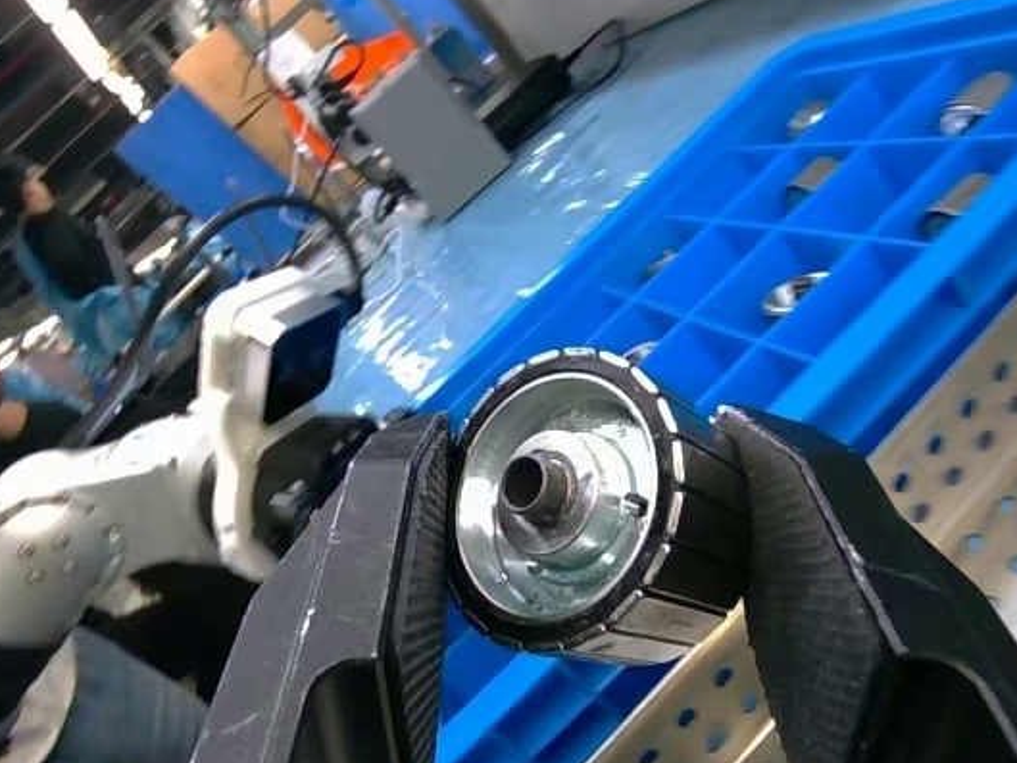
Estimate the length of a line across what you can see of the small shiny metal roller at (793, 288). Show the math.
Real size ~ 2.2 cm
Opposite edges: (767, 315), (809, 273)
Apparent size = sqrt((809 - 767)**2 + (315 - 273)**2) = 59 px
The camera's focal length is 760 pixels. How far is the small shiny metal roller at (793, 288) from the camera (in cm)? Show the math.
Depth = focal length * real size / apparent size = 760 * 2.2 / 59 = 28.3 cm
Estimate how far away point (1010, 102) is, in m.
0.272
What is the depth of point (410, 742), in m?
0.064
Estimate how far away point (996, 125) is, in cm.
27.1
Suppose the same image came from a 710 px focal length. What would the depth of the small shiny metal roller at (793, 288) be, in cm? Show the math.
Depth = focal length * real size / apparent size = 710 * 2.2 / 59 = 26.5 cm
